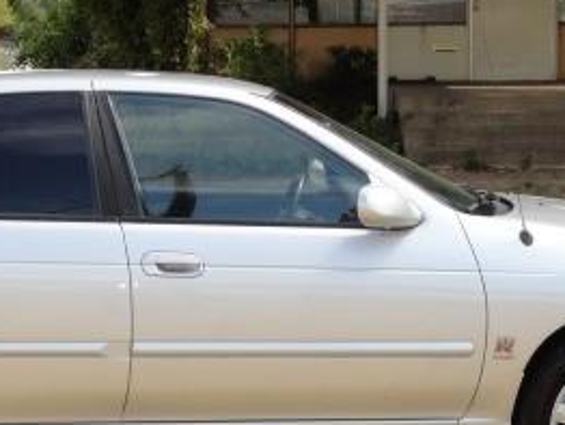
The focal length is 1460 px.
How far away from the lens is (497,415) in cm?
501

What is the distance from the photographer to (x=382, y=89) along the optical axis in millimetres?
17597

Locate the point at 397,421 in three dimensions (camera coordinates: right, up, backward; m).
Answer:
(0.38, -0.70, -4.99)

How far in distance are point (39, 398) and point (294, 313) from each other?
2.91ft

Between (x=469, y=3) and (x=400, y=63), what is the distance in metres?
1.23

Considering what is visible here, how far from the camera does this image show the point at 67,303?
4.77 m

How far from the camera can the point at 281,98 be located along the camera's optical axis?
5343 mm

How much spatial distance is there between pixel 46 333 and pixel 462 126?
12515 millimetres

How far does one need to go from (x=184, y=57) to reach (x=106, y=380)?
1279cm

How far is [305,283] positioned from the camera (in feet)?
15.9

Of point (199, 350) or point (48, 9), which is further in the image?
point (48, 9)

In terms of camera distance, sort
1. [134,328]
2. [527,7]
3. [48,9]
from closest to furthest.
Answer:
[134,328] < [527,7] < [48,9]

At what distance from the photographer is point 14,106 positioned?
5.06m

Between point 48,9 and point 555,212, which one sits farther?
point 48,9

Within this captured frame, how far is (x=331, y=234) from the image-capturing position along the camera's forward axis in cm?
493

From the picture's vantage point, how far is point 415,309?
192 inches

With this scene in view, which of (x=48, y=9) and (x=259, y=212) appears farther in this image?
(x=48, y=9)

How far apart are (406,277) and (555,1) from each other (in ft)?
51.2

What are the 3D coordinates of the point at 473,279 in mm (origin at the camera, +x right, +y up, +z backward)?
(629, -219, -4911)

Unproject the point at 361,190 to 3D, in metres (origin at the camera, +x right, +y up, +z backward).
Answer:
(0.26, 0.07, -4.89)

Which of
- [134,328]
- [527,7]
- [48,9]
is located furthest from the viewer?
[48,9]

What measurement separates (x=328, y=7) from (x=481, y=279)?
15.2m

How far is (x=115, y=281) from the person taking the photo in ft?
15.7
